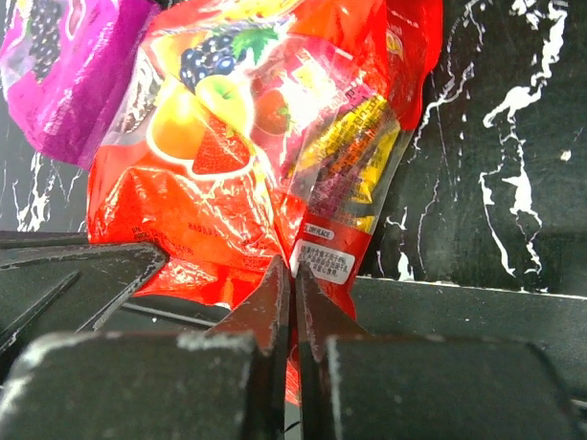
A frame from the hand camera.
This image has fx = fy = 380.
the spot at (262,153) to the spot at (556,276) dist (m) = 0.12
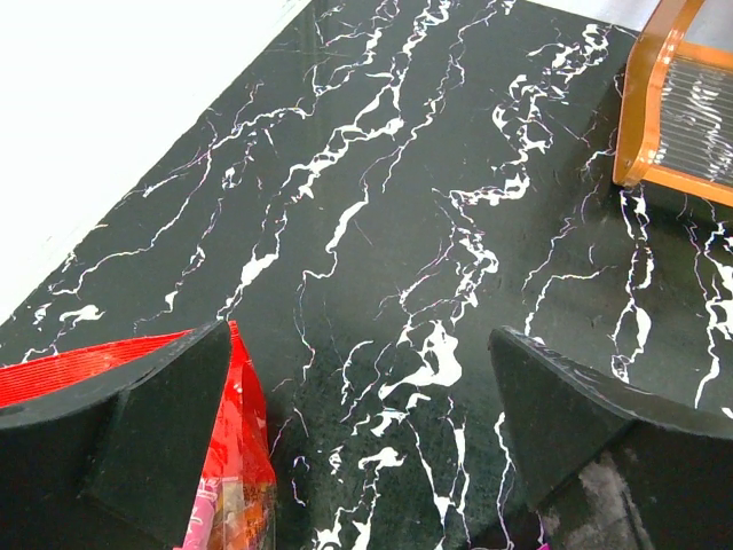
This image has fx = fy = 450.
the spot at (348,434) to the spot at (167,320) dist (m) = 0.12
